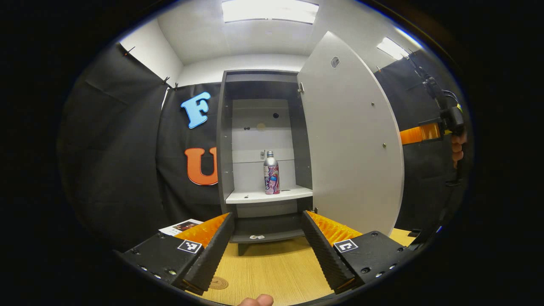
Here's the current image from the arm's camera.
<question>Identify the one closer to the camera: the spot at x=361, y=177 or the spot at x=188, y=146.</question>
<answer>The spot at x=361, y=177</answer>
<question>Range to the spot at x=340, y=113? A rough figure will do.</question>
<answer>32cm</answer>
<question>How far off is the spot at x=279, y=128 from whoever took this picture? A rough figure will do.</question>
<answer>77cm</answer>
